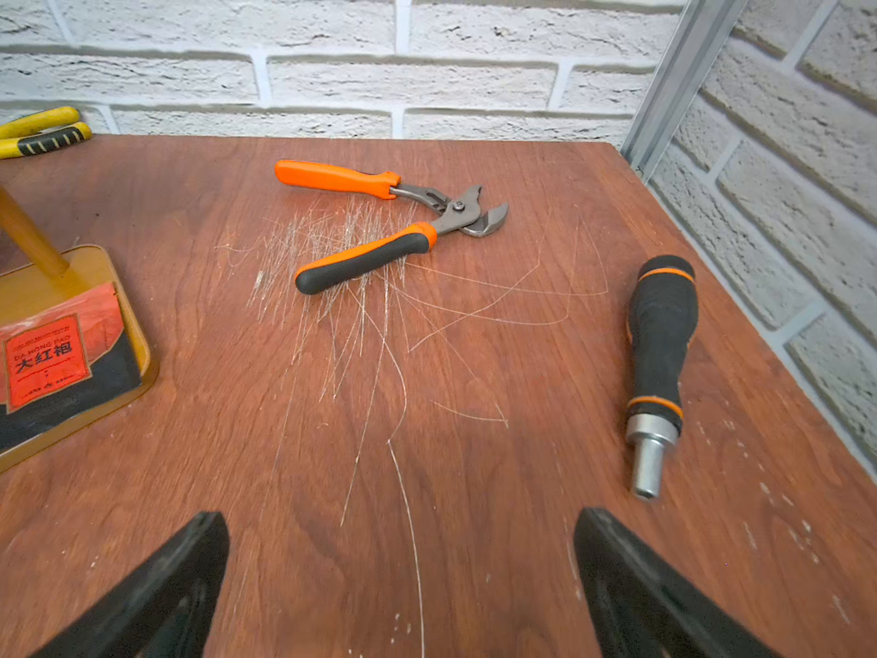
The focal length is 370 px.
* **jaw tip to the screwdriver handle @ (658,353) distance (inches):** 7
